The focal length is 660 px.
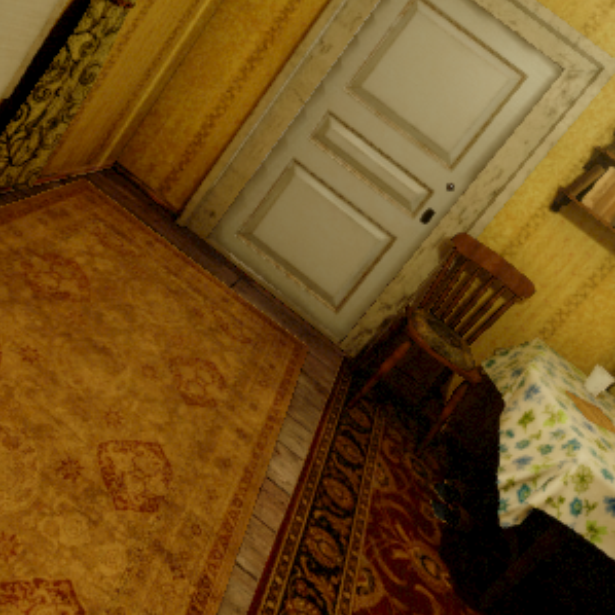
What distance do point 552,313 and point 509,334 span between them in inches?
11.2

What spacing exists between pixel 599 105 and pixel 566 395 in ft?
5.30

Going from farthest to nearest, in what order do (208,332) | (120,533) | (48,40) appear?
1. (208,332)
2. (48,40)
3. (120,533)

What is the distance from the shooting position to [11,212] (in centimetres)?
311

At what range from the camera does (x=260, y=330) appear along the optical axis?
378cm

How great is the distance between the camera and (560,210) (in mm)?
3745

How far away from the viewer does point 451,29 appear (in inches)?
141

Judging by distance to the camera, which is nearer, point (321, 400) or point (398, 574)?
point (398, 574)

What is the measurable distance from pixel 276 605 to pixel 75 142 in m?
2.44

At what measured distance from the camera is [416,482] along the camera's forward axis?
3604 mm

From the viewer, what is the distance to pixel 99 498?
7.40 ft

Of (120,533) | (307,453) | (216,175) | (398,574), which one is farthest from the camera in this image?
(216,175)

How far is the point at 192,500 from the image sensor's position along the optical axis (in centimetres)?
250

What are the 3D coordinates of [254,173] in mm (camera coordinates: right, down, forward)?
(-331, -862, 4076)

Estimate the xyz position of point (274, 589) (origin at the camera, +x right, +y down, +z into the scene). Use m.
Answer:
(-0.10, 0.92, 2.45)

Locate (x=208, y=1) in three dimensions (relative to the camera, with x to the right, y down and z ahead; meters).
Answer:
(-0.57, -1.78, 3.57)

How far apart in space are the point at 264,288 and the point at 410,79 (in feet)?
5.26

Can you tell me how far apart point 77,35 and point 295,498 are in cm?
207

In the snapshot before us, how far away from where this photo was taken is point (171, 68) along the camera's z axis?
3.85 m

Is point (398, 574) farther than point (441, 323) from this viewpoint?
No

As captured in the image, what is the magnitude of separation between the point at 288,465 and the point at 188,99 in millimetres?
2272

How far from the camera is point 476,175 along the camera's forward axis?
3823 millimetres

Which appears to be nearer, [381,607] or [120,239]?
[381,607]
